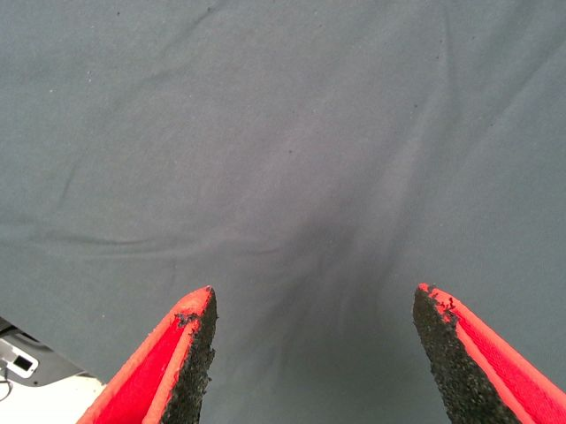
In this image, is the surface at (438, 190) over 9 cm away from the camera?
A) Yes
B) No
A
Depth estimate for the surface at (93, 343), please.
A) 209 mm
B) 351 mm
A
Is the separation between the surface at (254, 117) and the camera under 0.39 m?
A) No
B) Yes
B
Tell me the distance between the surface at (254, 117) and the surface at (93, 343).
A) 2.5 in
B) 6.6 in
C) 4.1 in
B
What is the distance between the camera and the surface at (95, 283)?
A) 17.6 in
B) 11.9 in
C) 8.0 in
C
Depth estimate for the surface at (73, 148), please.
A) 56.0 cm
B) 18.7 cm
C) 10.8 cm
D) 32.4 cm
B
